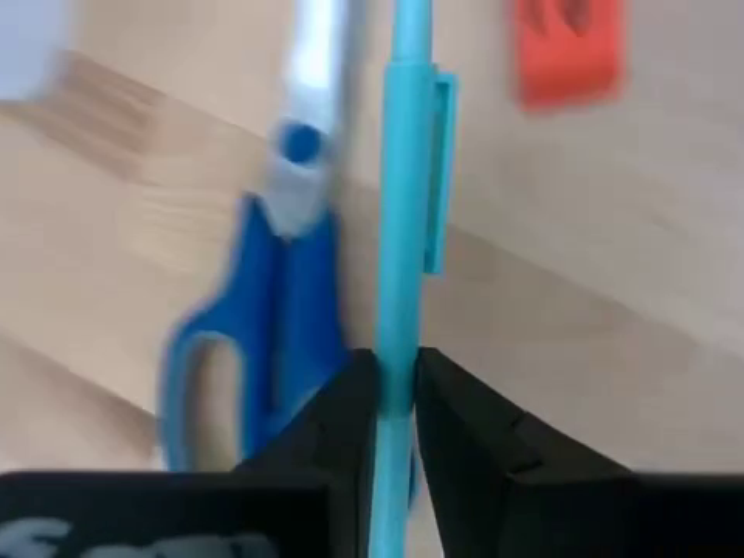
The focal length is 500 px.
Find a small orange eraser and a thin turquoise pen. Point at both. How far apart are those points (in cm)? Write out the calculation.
Small orange eraser: pixel (569, 45), depth: about 10.6 cm
Thin turquoise pen: pixel (402, 185), depth: about 8.9 cm
Gap across the image: about 5.0 cm
Depth gap = 10.6 - 8.9 = 1.7 cm
Total distance = sqrt(gap across the image^2 + depth gap^2) = sqrt(5.0^2 + 1.7^2) = 5.3 cm
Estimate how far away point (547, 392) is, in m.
0.131
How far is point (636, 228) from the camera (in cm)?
11.7
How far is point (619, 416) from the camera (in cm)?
12.9
